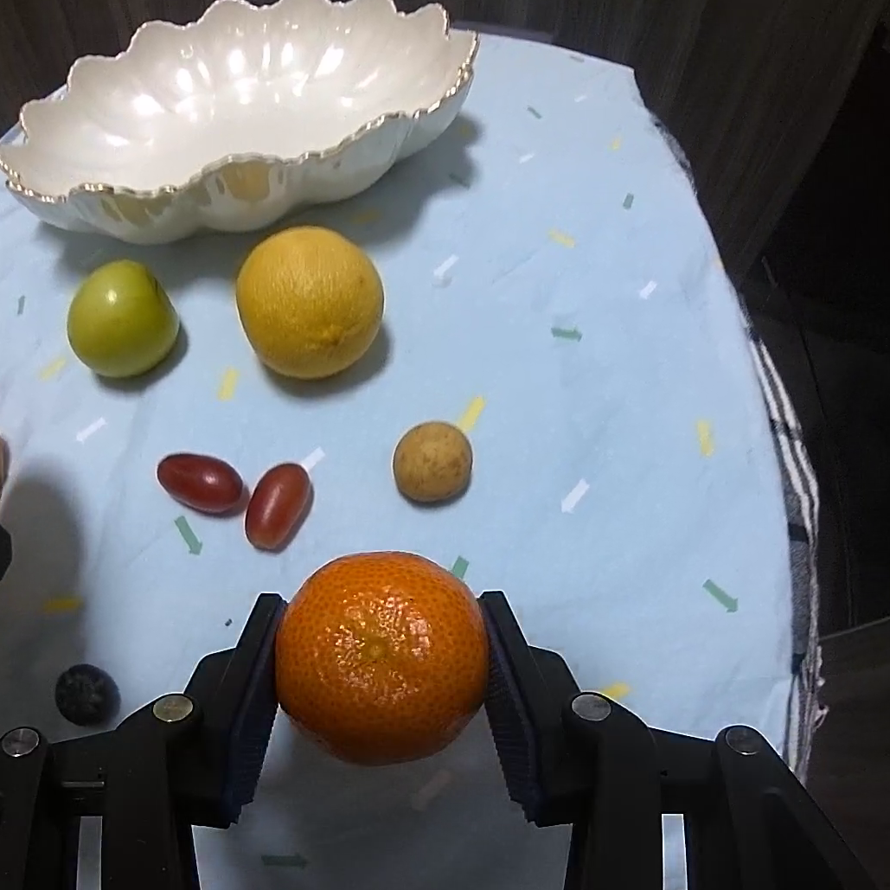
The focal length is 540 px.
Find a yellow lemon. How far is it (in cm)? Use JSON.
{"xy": [307, 286], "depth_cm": 16.8}
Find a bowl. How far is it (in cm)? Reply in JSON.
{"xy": [244, 115], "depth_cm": 29.9}
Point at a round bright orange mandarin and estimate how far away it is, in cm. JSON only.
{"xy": [379, 642], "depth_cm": 9.2}
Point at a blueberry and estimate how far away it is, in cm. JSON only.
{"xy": [86, 693], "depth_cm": 14.7}
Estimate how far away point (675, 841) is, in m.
0.12
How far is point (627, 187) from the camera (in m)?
0.25
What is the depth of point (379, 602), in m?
0.10
